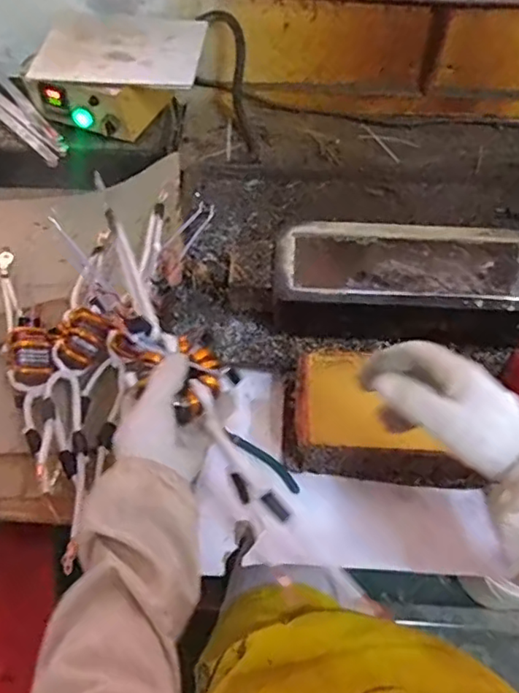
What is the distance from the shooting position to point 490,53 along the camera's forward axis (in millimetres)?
1034

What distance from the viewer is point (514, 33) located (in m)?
1.008

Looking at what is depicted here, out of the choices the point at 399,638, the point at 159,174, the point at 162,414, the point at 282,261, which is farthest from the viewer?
the point at 159,174

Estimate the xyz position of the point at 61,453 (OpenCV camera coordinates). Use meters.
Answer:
(-0.220, 0.119, 0.644)

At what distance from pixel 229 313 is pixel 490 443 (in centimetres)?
43.5

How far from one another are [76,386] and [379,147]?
0.679m

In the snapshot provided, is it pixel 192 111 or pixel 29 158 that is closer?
pixel 29 158

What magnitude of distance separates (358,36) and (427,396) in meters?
0.824

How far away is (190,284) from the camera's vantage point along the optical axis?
803mm

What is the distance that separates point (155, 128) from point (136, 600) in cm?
78.5

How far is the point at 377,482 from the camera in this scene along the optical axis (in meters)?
0.643

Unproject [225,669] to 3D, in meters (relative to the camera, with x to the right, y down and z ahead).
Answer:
(-0.034, 0.323, 0.575)

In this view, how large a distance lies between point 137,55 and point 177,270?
0.401 meters

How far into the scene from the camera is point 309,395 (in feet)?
2.103

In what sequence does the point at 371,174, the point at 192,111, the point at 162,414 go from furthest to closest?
1. the point at 192,111
2. the point at 371,174
3. the point at 162,414

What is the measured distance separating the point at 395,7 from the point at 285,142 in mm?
273

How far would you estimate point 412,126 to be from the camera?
1060 millimetres

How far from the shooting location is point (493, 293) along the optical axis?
0.701 metres

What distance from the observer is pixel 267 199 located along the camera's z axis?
924 millimetres

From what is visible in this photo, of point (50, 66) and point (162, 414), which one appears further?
point (50, 66)

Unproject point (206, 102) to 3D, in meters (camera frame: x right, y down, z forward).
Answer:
(-0.098, -0.455, 1.091)

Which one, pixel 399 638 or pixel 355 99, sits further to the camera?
pixel 355 99

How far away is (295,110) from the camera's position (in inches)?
42.73
